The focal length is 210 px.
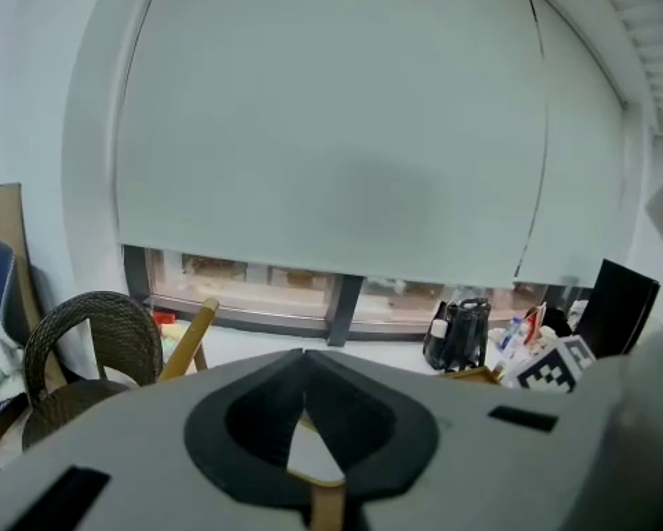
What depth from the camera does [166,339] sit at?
2.088 feet

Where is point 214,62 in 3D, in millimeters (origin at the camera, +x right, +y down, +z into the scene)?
(-328, -603, 389)

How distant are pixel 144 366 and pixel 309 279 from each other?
2.446 ft

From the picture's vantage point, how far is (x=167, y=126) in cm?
43.4

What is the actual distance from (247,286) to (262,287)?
0.077m

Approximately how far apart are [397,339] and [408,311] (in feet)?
0.731

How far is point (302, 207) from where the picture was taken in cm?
60.6

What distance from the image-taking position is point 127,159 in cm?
43.9

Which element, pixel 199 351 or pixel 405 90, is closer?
pixel 199 351

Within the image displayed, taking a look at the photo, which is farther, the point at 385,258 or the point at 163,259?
the point at 163,259

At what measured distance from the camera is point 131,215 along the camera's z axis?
1.679 feet

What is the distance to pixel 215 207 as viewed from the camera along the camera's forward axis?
1.839ft

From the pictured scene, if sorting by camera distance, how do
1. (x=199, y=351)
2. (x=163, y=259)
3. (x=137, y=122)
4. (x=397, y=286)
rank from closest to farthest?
(x=199, y=351) < (x=137, y=122) < (x=163, y=259) < (x=397, y=286)

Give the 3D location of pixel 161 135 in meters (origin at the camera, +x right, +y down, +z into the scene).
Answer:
(-0.515, -0.399, 0.441)

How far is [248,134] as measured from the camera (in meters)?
0.498

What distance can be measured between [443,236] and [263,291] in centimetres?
82.3

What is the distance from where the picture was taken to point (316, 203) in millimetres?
608

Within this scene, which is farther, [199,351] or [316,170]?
[316,170]

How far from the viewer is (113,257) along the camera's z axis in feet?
1.751

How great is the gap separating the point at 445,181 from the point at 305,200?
0.484 meters

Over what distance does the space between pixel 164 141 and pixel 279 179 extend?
0.396 meters

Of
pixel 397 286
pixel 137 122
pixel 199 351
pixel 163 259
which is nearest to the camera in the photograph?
pixel 199 351

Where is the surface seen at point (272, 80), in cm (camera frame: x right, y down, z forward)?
(-15.4, -53.0, 44.9)
